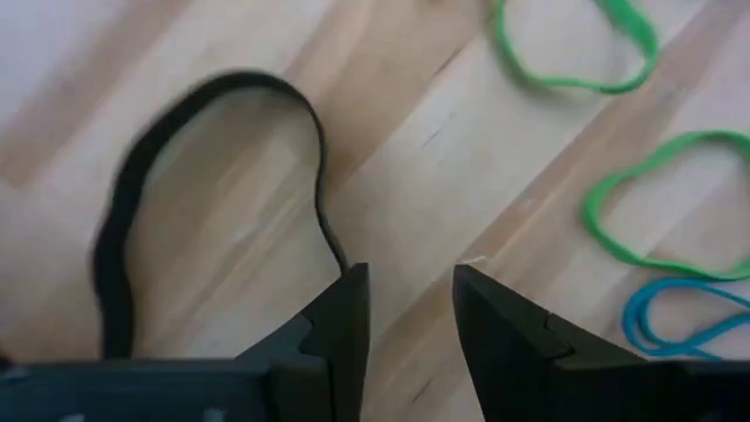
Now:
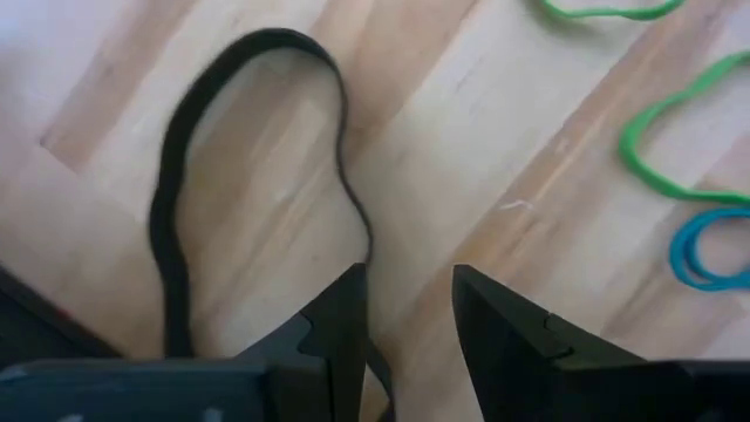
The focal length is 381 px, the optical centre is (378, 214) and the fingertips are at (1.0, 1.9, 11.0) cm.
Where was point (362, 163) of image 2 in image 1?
[332, 205]
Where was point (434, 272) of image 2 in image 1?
[398, 316]
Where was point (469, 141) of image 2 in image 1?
[438, 193]
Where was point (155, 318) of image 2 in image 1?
[91, 355]
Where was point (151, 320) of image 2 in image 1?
[87, 356]
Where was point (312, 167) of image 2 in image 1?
[277, 207]
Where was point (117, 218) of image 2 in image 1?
[61, 243]
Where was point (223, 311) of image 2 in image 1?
[169, 349]
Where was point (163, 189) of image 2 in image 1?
[117, 213]
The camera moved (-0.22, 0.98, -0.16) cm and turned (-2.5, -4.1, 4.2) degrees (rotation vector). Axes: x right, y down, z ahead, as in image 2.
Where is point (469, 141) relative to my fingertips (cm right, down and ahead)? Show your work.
Same point in image 1: (438, 193)
Lens distortion: small
With the camera's turn undone = (438, 193) rotated by (2.5, 4.1, -4.2) degrees = (464, 170)
Parallax in y = 170 − 141 = 29 px
Pixels from centre = 170 − 214 = -44 px
Depth = (focal length × move down − pixels from centre × move ahead) ÷ parallax = (381 × 0.98 − (-44) × (-0.16)) ÷ 29 = (373.38 − 7.04) ÷ 29 = 366.34 ÷ 29 = 12.6 cm
Right of the camera = (x − centre x) × depth ÷ focal length = (469 − 378) × 12.6 ÷ 381 = 3.0 cm
Down from the camera = (y − centre y) × depth ÷ focal length = (141 − 214) × 12.6 ÷ 381 = -2.4 cm
From the fingertips = (right, down, depth) − fingertips = (3.0, -2.4, 12.6) − (1.0, 1.9, 11.0) = (2.0, -4.3, 1.6) cm
Between the fingers? no
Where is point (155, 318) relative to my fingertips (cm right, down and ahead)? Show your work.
Same point in image 1: (91, 355)
Lens distortion: small
With the camera's turn undone = (91, 355) rotated by (2.5, 4.1, -4.2) degrees = (145, 348)
Parallax in y = 348 − 318 = 30 px
Pixels from centre = 348 − 214 = 134 px
Depth = (focal length × move down − pixels from centre × move ahead) ÷ parallax = (381 × 0.98 − 134 × (-0.16)) ÷ 30 = (373.38 − (-21.44)) ÷ 30 = 394.82 ÷ 30 = 13.2 cm
Right of the camera = (x − centre x) × depth ÷ focal length = (155 − 378) × 13.2 ÷ 381 = -7.7 cm
Down from the camera = (y − centre y) × depth ÷ focal length = (318 − 214) × 13.2 ÷ 381 = 3.6 cm
From the fingertips = (right, down, depth) − fingertips = (-7.7, 3.6, 13.2) − (1.0, 1.9, 11.0) = (-8.7, 1.7, 2.2) cm
Between the fingers? no
